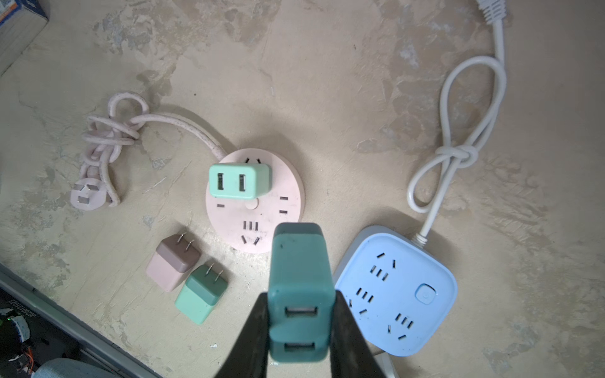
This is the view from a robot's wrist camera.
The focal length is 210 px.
pixel (463, 61) camera depth: 201 mm.
straight-line distance pixel (398, 235) to pixel (458, 335): 126 mm.
more distant: pixel (179, 64) or pixel (499, 256): Pixel (179, 64).
